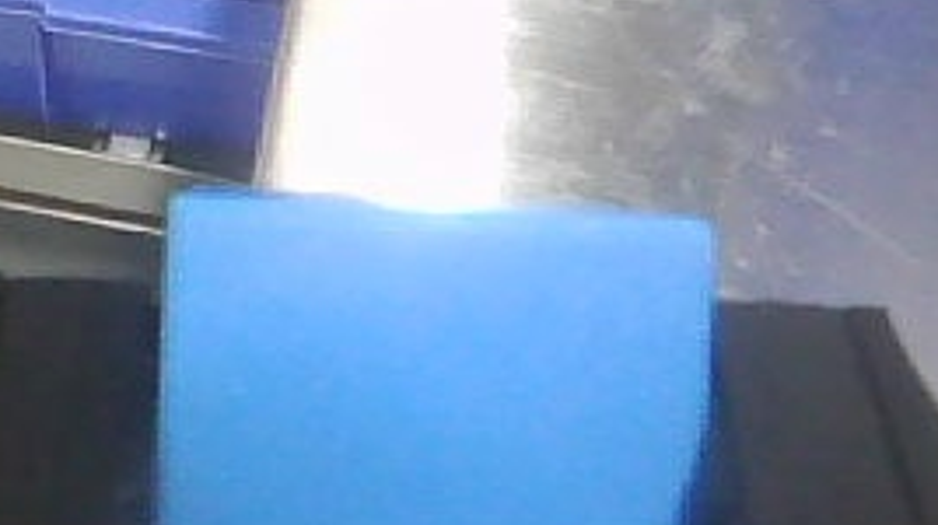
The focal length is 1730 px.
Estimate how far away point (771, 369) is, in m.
0.11
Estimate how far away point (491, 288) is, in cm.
10.4
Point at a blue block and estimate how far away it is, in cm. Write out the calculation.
Pixel: (435, 418)
Endpoints: (162, 479), (690, 500)
Size in the image = sqrt((690 - 162)^2 + (500 - 479)^2) = 528 px
Actual size: about 3.2 cm
Depth = focal length * actual size / size in the image = 1730 * 3.2 / 528 = 10.5 cm
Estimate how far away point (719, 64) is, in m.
0.29
